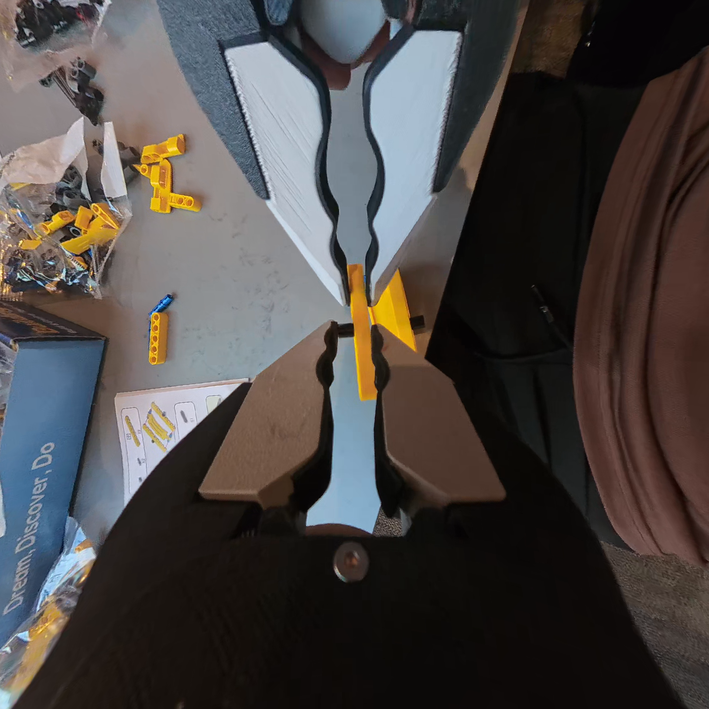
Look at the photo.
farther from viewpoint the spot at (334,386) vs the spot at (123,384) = the spot at (123,384)
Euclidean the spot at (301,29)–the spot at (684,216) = 22.6 centimetres
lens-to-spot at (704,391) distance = 16.5 centimetres
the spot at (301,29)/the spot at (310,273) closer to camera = the spot at (301,29)
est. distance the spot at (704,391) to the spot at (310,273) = 23.8 centimetres
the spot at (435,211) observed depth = 17.7 centimetres
